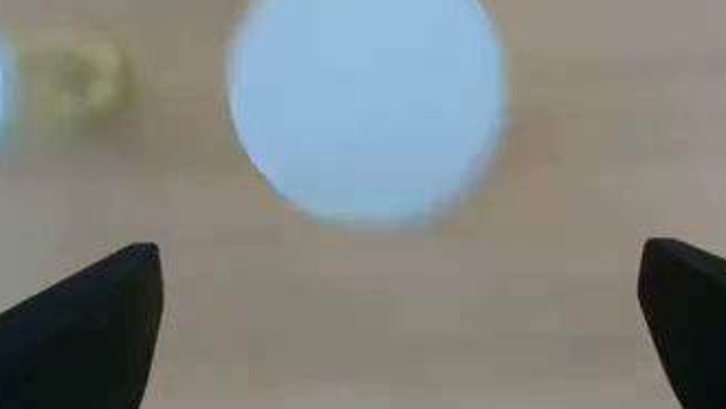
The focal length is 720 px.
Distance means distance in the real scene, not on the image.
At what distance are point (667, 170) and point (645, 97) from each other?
0.019 meters

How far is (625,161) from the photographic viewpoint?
0.593 feet

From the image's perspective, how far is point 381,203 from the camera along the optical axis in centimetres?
12.0

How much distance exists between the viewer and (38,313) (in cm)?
8.2

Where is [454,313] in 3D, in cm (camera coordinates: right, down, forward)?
(2.4, 2.9, 19.3)

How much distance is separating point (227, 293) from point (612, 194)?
10.5 centimetres

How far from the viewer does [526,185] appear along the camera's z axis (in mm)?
184

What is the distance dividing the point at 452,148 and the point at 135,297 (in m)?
0.054

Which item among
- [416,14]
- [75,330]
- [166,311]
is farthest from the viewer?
[166,311]

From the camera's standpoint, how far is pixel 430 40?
4.44 inches

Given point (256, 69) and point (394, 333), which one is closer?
point (256, 69)

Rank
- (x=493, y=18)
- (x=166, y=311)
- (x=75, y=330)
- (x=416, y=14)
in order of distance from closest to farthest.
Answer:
(x=75, y=330), (x=416, y=14), (x=493, y=18), (x=166, y=311)

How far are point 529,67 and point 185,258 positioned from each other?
10.4cm

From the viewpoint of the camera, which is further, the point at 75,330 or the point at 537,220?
the point at 537,220

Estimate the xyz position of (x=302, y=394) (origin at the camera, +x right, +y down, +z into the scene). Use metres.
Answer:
(-0.017, 0.053, 0.202)

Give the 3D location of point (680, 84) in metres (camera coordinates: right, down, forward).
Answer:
(0.079, -0.030, 0.176)

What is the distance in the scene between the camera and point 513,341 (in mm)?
194

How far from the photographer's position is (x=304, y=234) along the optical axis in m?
0.191

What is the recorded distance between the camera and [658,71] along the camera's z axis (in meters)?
0.175

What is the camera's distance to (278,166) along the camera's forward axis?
12.0cm

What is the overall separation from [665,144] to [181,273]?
0.431 feet
